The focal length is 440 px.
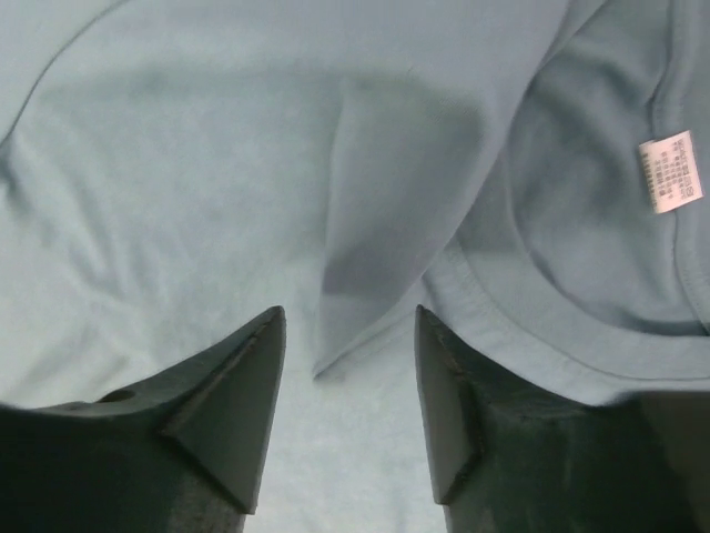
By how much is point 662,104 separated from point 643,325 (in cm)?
9.3

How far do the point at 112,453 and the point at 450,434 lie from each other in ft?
0.188

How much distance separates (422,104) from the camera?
0.501 ft

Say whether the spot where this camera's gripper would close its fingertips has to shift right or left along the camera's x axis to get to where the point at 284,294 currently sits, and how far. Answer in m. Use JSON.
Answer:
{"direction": "left", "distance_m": 0.029}

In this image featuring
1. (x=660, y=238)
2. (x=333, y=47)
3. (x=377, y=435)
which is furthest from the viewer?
(x=377, y=435)

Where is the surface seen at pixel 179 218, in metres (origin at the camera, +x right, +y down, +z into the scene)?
(-0.075, -0.019, 0.177)

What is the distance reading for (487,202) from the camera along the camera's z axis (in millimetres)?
171

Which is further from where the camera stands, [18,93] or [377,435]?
[377,435]

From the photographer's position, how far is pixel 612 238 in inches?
6.91

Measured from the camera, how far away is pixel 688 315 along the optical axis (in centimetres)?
18.9

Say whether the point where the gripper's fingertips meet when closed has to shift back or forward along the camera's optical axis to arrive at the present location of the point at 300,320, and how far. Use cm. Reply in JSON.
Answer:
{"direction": "forward", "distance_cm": 4.6}

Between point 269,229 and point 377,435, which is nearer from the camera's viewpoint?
point 269,229

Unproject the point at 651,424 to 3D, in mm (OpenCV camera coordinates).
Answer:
(21, 12, 32)

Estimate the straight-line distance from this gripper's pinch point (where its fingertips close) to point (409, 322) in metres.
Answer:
0.052

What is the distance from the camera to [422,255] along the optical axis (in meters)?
0.176

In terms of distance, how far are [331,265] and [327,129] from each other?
0.055 m

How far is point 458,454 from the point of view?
76mm

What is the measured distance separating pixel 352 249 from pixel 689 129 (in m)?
0.133

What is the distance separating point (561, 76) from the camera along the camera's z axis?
15.2 centimetres

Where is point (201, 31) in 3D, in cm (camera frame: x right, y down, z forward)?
(-5.6, -8.0, 14.9)

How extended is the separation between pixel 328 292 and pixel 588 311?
113mm

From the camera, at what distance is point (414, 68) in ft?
0.487

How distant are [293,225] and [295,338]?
0.054 metres

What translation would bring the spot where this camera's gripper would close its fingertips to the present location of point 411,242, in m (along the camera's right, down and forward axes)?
(0.024, -0.027, 0.026)

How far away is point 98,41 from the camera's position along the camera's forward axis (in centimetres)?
15.1

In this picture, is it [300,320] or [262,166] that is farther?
[300,320]

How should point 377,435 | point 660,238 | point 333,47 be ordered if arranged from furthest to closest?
point 377,435, point 660,238, point 333,47
